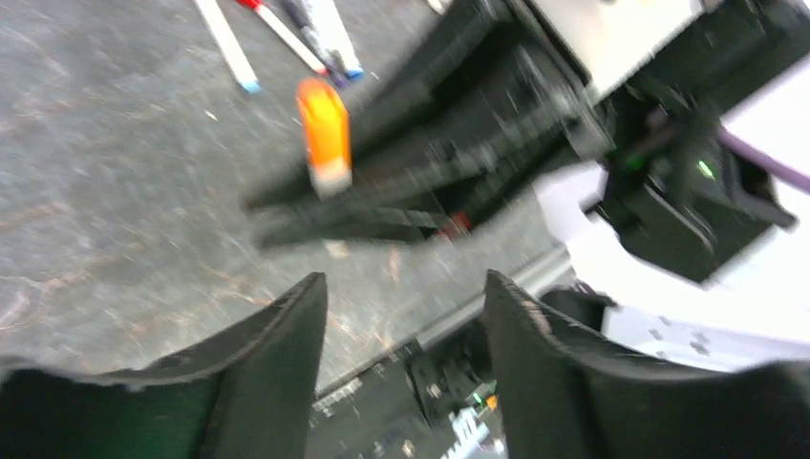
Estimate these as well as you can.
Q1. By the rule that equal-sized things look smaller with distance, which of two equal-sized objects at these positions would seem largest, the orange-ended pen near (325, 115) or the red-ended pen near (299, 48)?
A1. the orange-ended pen

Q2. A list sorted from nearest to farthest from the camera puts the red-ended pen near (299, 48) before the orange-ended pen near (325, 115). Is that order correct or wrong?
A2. wrong

